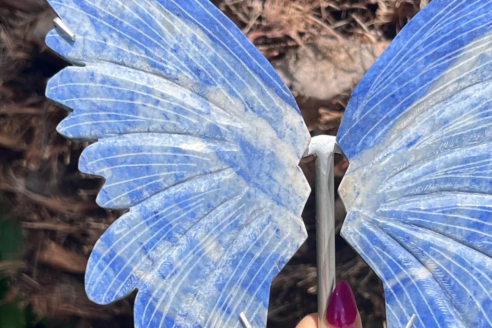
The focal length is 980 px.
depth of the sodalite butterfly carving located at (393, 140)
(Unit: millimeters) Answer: 467 mm
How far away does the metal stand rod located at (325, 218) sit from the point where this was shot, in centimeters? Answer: 48 cm
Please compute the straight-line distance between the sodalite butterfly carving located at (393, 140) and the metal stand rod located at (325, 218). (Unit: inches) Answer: 2 in
